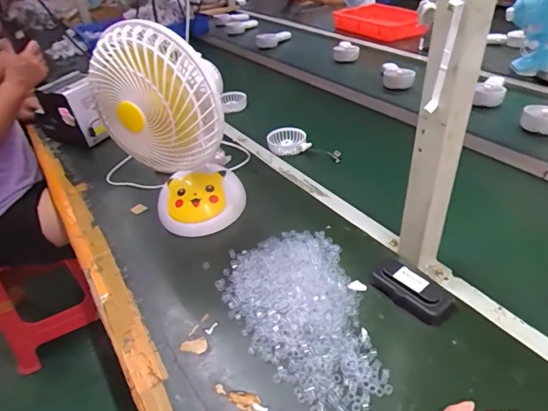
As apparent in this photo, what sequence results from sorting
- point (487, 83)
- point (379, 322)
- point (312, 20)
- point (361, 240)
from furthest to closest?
point (312, 20), point (487, 83), point (361, 240), point (379, 322)

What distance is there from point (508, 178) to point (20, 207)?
1.126 metres

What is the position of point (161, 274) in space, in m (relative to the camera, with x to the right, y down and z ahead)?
(-0.181, 0.111, 0.639)

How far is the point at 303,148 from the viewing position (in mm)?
876

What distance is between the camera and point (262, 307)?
0.534 metres

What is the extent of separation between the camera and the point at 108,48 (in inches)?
21.87

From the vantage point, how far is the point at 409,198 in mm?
528

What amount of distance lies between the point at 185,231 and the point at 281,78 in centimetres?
85.9

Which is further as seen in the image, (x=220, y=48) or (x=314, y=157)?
(x=220, y=48)

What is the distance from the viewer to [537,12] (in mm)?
1050

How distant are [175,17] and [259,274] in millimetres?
1351

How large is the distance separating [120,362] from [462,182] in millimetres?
710

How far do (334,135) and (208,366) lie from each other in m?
0.931

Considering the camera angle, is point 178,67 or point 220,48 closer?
point 178,67

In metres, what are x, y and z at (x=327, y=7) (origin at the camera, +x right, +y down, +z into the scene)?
(0.269, -0.999, 2.008)

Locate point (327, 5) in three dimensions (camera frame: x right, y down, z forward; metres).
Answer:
(0.267, -1.003, 1.997)

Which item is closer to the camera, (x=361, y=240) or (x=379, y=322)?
(x=379, y=322)

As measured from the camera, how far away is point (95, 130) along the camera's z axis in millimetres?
941

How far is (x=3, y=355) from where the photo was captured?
1.217m

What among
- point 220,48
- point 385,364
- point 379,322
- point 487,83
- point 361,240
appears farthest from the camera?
point 220,48

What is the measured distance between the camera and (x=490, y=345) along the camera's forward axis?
0.457 metres

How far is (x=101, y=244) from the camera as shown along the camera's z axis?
687 millimetres

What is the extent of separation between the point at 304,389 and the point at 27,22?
7.980ft
